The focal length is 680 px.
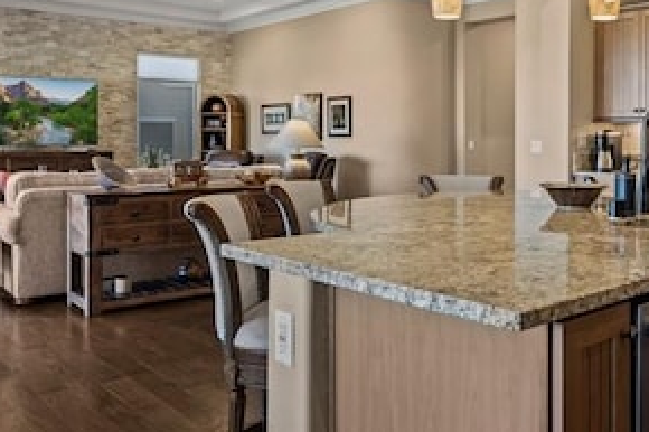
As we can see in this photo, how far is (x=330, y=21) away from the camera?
9.24m

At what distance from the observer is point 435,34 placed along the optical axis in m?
8.36

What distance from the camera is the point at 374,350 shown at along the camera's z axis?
4.99ft

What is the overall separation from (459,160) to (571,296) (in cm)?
754

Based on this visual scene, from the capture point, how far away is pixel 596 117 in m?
5.73

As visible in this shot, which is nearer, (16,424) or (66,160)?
(16,424)

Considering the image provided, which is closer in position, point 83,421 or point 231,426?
point 231,426

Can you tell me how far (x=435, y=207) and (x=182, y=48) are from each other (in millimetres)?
9027

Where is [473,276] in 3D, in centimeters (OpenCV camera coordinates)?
(30, 12, 137)

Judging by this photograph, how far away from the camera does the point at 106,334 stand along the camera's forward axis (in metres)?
4.69

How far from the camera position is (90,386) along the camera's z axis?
3.74m

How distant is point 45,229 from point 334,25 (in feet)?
16.0

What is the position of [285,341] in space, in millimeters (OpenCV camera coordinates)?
(-77, 294, 1751)

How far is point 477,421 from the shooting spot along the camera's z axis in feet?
4.26

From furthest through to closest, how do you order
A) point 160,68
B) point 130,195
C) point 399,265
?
point 160,68 > point 130,195 > point 399,265

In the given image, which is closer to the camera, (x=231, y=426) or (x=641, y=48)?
(x=231, y=426)

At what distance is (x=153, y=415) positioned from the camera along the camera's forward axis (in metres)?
3.30

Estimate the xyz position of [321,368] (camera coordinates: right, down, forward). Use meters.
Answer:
(0.01, 0.35, 1.71)

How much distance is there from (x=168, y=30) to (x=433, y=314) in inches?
407

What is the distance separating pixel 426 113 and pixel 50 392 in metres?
5.70

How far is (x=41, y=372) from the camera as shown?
4.00m

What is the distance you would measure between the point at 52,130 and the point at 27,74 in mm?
788

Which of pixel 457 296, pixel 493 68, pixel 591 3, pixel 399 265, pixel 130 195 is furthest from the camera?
pixel 493 68
